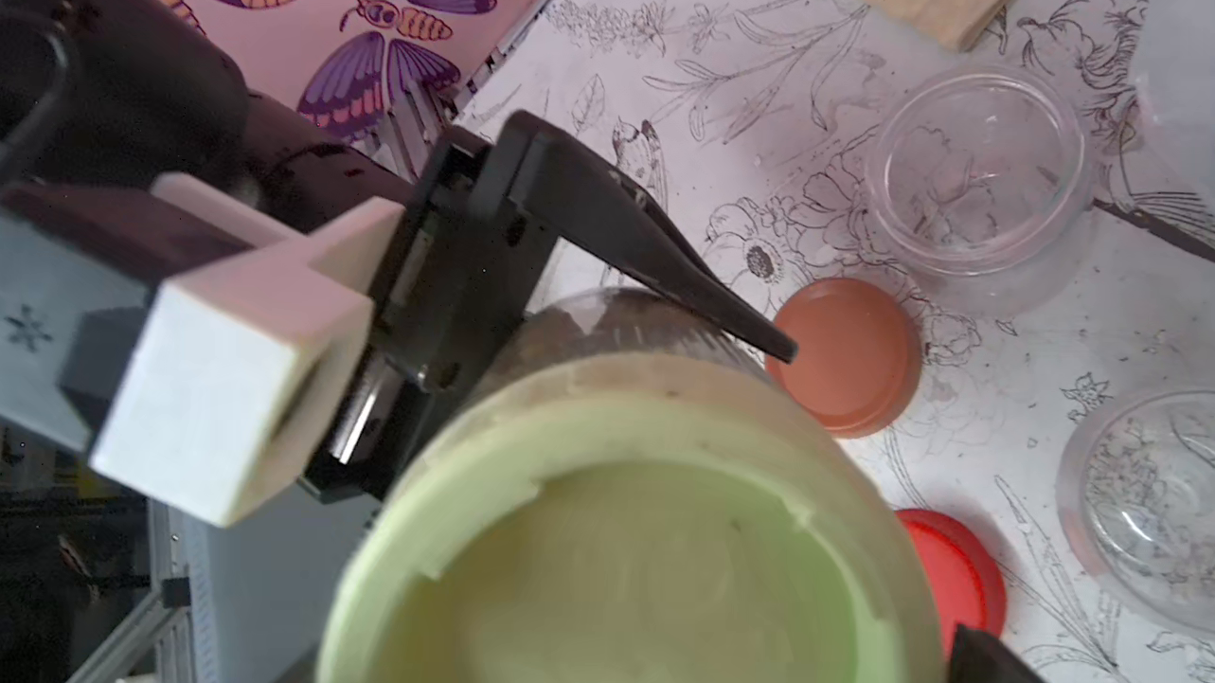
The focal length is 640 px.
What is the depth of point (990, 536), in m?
0.310
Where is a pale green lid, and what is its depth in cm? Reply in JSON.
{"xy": [632, 668], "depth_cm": 9.0}
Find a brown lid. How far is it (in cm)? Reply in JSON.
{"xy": [848, 352], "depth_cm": 34.7}
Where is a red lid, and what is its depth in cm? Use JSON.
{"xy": [953, 580], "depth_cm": 28.9}
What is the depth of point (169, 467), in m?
0.097
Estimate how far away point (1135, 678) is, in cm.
27.1
